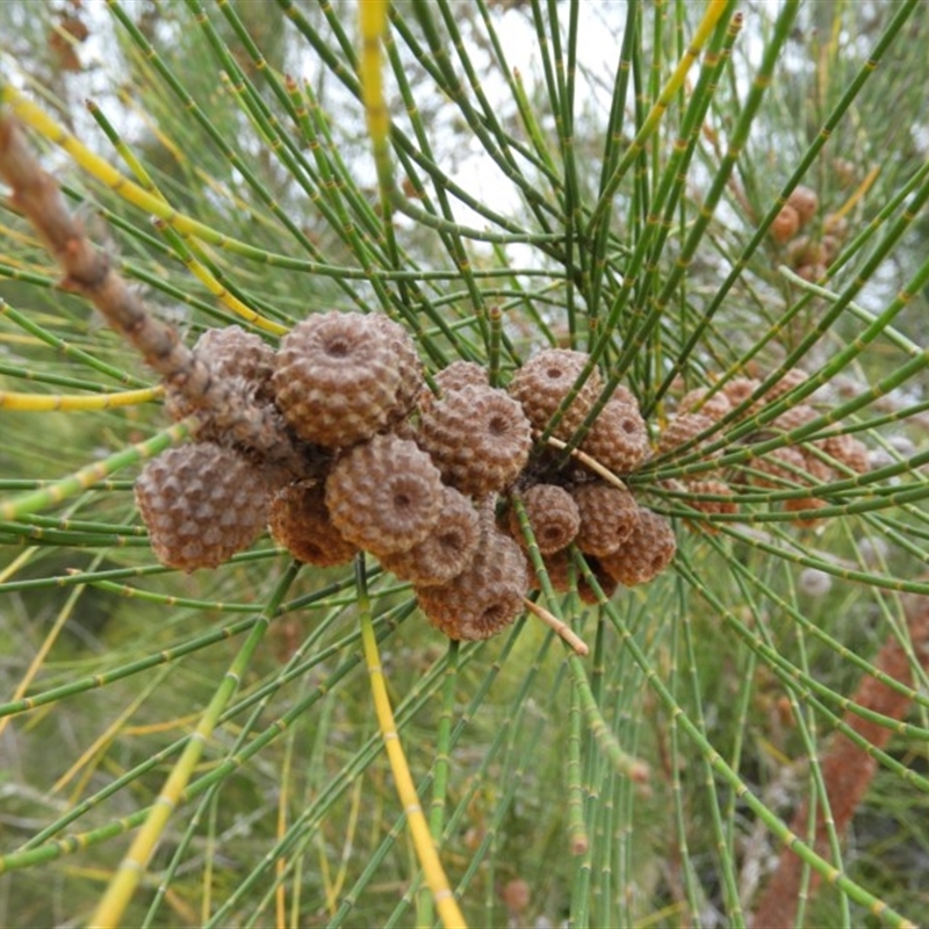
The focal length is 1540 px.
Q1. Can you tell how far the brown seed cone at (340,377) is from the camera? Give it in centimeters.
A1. Estimated at 16.8 centimeters.

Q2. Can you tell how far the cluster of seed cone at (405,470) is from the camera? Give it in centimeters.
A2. Estimated at 17.3 centimeters.

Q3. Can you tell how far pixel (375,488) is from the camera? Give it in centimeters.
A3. Estimated at 17.1 centimeters.

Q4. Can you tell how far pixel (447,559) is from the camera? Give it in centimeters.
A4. Estimated at 18.0 centimeters.

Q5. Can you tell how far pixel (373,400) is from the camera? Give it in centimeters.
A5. Estimated at 17.0 centimeters.

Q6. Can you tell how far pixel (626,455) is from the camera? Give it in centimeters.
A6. Estimated at 20.3 centimeters.

